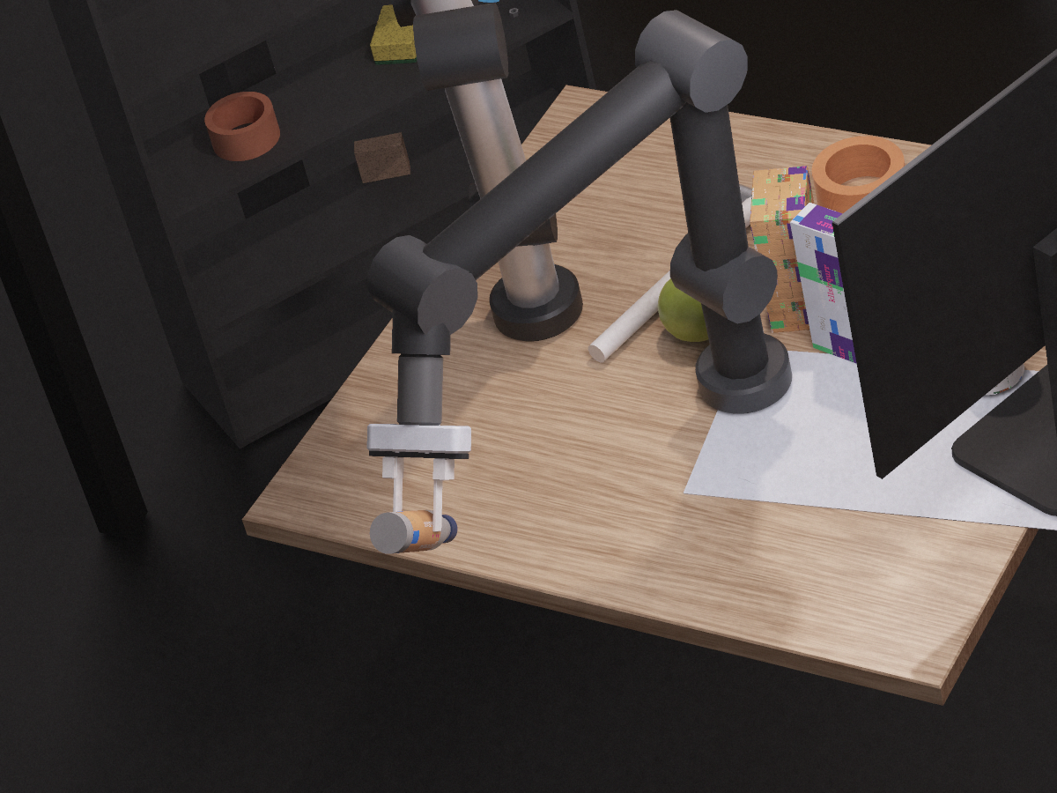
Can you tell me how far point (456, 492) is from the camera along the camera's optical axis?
12.413ft

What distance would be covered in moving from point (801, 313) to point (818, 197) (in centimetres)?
20.3

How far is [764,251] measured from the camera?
3.79 meters

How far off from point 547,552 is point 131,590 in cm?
137.9

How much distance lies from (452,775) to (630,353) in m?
0.88

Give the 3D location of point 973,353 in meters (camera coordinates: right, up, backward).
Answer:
(0.448, 0.043, -3.477)

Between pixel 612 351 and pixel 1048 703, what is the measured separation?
91.1 centimetres

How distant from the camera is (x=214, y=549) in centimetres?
496.1

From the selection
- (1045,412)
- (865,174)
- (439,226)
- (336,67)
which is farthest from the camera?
(439,226)

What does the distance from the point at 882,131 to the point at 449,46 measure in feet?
6.16

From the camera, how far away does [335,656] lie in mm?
4752

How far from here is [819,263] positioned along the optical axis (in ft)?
12.26

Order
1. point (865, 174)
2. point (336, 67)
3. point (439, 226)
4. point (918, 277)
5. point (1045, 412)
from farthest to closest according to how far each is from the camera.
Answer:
point (439, 226)
point (336, 67)
point (865, 174)
point (1045, 412)
point (918, 277)

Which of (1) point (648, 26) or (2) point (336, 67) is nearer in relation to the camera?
(1) point (648, 26)

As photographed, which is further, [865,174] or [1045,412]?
[865,174]

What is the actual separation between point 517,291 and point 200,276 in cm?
124.2

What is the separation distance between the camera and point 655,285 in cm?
393.9

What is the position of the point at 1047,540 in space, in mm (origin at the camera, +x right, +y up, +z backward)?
(699, -194, -4653)

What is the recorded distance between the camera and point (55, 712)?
15.678 feet

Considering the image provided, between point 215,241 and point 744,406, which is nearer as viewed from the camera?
point 744,406

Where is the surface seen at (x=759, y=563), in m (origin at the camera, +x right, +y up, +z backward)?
(0.242, -0.174, -3.612)

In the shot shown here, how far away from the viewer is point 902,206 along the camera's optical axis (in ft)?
10.81

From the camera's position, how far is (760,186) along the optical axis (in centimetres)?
380.9
